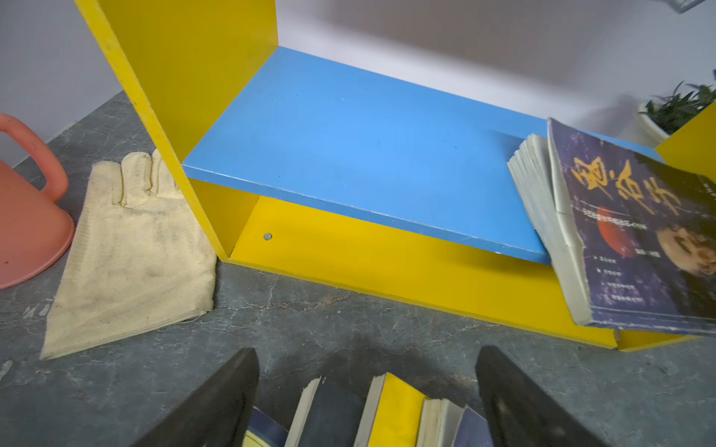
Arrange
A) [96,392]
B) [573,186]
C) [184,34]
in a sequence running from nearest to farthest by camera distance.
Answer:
[184,34]
[573,186]
[96,392]

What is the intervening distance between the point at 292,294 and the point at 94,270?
20.2cm

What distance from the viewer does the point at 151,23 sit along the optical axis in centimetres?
13.0

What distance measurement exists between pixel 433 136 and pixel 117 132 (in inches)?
17.95

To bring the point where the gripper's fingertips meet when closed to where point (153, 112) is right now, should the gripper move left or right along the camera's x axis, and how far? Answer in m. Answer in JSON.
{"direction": "left", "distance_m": 0.120}

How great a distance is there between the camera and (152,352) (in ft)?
0.767

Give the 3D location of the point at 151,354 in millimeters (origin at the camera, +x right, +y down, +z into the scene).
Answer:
(-196, 117, 233)

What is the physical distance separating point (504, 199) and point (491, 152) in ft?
0.198

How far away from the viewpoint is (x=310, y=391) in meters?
0.194

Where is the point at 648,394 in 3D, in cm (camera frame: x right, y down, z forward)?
(33.3, 19.1, 29.2)

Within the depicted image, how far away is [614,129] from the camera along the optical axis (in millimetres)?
501

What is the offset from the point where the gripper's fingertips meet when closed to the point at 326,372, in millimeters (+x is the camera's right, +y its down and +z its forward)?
(-35, 90, 155)

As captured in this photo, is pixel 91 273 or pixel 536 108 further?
pixel 536 108

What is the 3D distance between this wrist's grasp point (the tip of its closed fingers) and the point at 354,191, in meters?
0.122

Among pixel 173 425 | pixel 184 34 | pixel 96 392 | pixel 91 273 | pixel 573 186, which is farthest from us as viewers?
pixel 91 273

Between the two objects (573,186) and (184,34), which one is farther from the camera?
(573,186)

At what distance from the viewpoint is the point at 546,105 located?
1.600ft

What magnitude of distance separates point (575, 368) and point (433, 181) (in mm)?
281

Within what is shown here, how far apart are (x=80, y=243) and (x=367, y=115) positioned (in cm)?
33.2

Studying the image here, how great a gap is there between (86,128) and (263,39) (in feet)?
1.066

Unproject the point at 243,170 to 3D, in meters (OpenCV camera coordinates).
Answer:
(-0.087, -0.034, 0.184)

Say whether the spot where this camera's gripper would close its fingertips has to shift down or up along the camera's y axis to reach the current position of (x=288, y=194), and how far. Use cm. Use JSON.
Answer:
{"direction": "up", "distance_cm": 6.8}

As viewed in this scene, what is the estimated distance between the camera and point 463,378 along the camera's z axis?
267 mm

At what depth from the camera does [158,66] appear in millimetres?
140

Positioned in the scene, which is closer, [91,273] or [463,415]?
[463,415]

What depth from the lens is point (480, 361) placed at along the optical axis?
93 millimetres

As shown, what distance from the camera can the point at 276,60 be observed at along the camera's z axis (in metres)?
0.279
